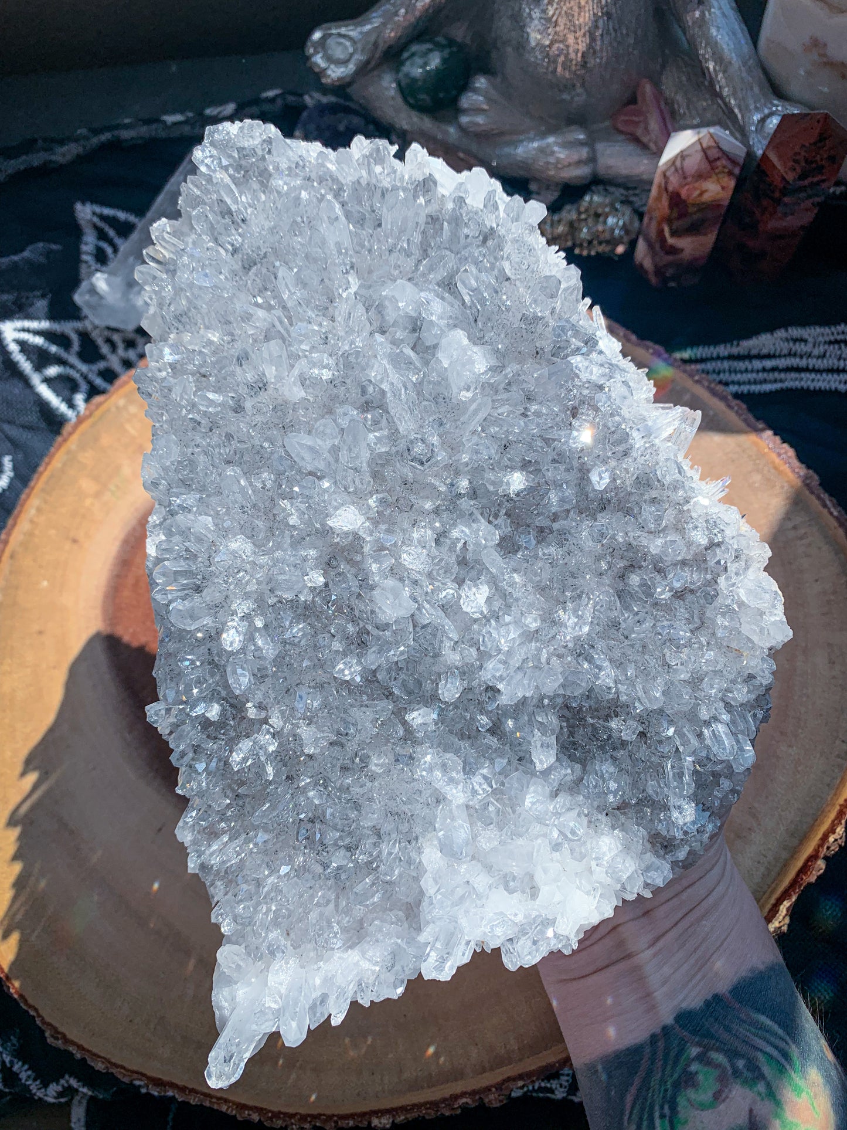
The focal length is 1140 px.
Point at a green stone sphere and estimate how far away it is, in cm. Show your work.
Pixel: (432, 74)
Edge pixels: (411, 108), (454, 40)
Size in pixels = √((454 − 411)² + (108 − 40)²) = 80 px
Actual size ≈ 4.0 cm
Depth = focal length × actual size / size in pixels = 1140 × 4.0 / 80 = 57.0 cm
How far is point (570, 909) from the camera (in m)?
0.280
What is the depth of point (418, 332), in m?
0.296
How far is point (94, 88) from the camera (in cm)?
64.9
